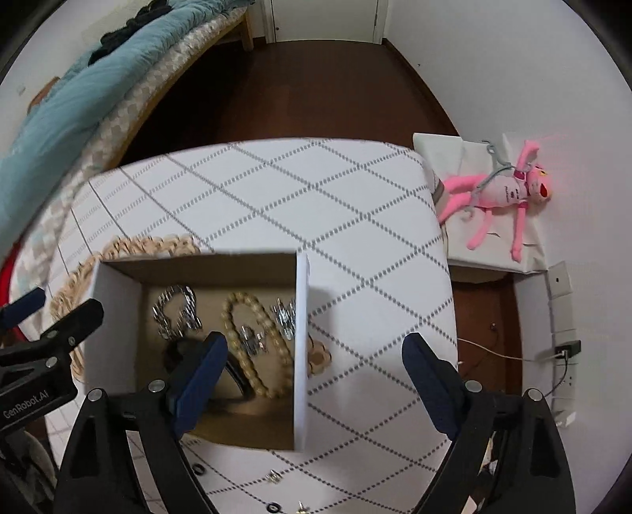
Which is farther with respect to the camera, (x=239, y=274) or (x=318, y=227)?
(x=318, y=227)

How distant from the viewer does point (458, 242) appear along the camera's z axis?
0.48 meters

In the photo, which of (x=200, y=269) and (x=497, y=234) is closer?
(x=200, y=269)

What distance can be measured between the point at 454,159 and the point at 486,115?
0.29m

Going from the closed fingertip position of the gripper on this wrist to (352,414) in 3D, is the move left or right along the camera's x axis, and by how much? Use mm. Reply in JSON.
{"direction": "right", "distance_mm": 30}

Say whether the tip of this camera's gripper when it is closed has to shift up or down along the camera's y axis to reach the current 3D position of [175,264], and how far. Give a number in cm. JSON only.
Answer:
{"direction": "up", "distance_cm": 4.0}

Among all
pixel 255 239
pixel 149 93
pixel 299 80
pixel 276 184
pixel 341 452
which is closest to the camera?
pixel 341 452

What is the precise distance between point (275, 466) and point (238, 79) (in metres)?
1.61

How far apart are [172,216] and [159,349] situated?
0.14 meters

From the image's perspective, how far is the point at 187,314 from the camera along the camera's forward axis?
19.7 cm

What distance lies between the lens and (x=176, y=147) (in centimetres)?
86.3

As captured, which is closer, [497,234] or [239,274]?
[239,274]

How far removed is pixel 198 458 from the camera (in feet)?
0.51

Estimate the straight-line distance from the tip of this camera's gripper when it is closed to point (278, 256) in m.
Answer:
0.05

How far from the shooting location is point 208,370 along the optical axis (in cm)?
8.4

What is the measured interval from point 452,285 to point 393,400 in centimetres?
58.6

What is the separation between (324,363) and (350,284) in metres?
0.07

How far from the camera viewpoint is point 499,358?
563mm

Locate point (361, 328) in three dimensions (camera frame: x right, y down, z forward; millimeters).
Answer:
(39, 50, 196)

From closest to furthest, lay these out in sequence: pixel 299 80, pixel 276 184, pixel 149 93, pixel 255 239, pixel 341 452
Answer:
pixel 341 452 → pixel 255 239 → pixel 276 184 → pixel 149 93 → pixel 299 80

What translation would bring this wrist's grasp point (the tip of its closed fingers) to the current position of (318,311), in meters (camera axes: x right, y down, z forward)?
(0.003, -0.001, 0.072)

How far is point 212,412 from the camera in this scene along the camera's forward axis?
0.543 ft

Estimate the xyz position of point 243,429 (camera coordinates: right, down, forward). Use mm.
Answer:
(-48, 110, 135)

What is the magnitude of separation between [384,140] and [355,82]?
0.51 meters

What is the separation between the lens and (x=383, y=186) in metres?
0.24

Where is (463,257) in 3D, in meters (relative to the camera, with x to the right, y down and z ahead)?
(0.331, -0.025, 0.467)

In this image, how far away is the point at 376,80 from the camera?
1.04 meters
